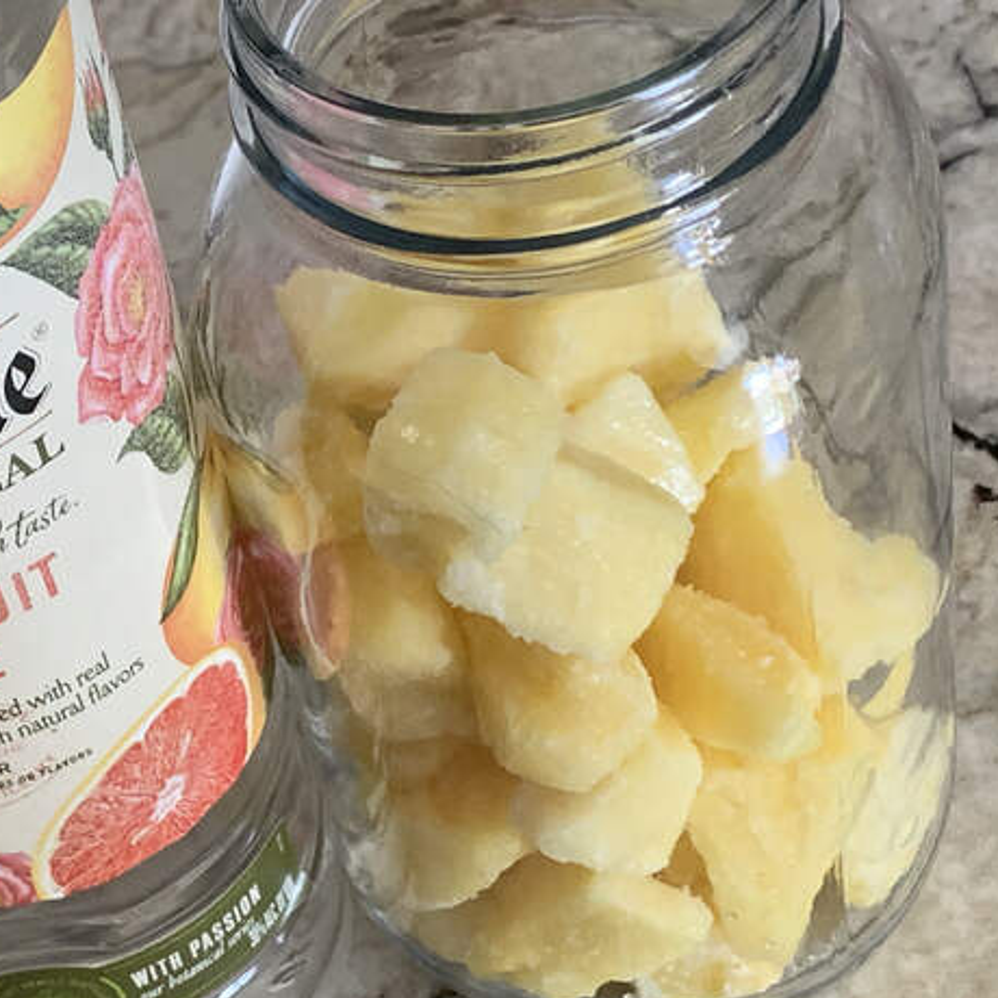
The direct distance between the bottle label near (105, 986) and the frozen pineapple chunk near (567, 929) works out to 0.073 m.
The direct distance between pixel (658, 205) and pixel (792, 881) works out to 0.109 m.
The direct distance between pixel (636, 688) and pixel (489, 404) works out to 0.049 m.
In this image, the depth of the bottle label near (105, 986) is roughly 0.493 m.
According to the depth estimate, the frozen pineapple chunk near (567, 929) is 0.475 m from the camera.
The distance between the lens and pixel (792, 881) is 0.477 m.
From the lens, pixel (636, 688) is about 0.450 m away.
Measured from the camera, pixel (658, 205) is 0.435 m away.
